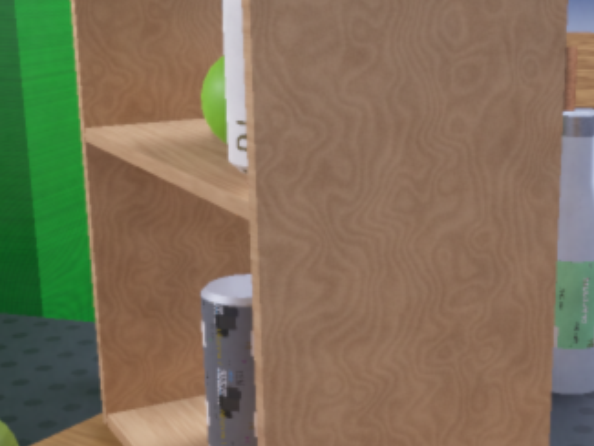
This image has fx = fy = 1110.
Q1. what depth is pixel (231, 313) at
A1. approximately 29.7 in

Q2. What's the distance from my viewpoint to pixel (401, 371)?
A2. approximately 23.7 in

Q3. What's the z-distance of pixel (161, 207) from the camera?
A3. approximately 33.8 in

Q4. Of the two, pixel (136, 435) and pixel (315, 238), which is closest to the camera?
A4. pixel (315, 238)

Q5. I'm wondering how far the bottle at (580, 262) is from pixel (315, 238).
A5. approximately 15.6 in

